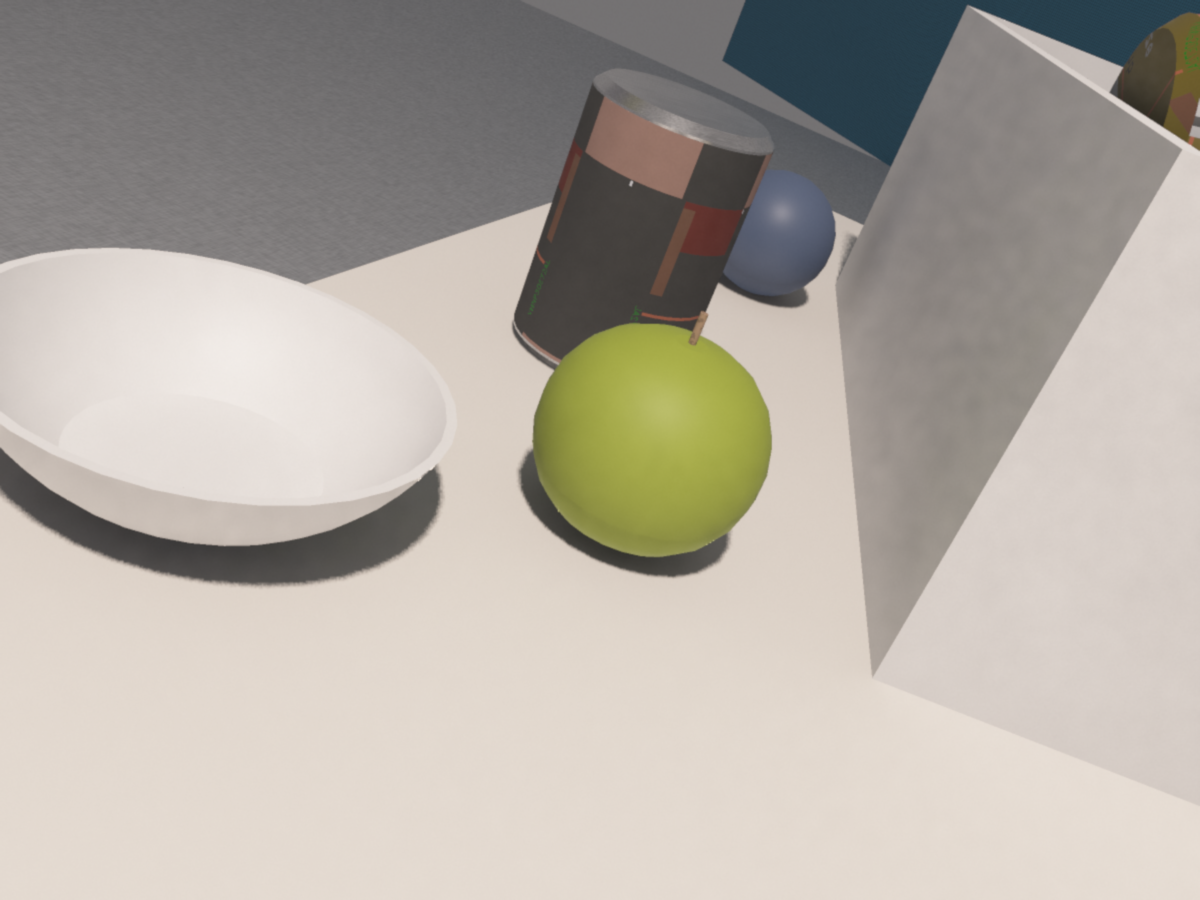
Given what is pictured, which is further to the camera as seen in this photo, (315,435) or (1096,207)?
(315,435)

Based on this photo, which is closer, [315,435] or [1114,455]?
[1114,455]

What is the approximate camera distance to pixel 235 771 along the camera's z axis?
0.245 m

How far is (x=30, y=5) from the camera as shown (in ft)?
8.978

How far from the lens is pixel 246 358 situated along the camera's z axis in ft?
1.195

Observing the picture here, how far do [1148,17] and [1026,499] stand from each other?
13.863 feet

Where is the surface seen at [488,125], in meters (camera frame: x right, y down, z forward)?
(-0.305, -0.888, 3.220)

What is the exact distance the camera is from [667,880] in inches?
10.23

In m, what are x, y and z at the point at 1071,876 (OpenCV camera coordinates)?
(0.124, 0.112, 0.309)

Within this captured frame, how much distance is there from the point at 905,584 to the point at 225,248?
5.900ft

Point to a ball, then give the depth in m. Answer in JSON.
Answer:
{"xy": [782, 236], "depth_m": 0.602}

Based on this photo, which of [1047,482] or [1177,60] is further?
[1177,60]

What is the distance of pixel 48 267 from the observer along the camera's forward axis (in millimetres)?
329

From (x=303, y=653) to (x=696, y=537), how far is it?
0.121 meters

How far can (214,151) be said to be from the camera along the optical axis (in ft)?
7.658

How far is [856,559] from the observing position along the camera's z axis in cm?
42.0

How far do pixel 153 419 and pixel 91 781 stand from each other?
0.132 metres

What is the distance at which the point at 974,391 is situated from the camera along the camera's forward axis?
1.202ft
